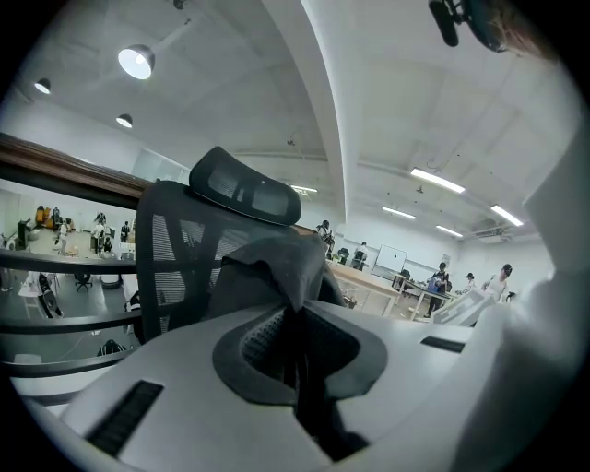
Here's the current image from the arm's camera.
Can you tell how far the point at (334,171) is from the camera? Reply in plain English.

From the lens, the point at (334,171) is about 2.12 m away.

Can you tell how far the point at (177,209) is from the camera? Reply in plain English.

From the lens, the point at (177,209) is about 0.25 m away.

Can you tell how far the point at (203,326) is from the camera? Reply in plain English.

From the lens, the point at (203,326) is about 0.06 m away.

Can you tell how far the point at (393,230) is from the camera? Reply in plain English.

From the lens, the point at (393,230) is about 4.75 m away.

Can you tell how far the point at (343,135) is from the camera? Reply in plain English.

From the lens, the point at (343,135) is about 1.42 m away.

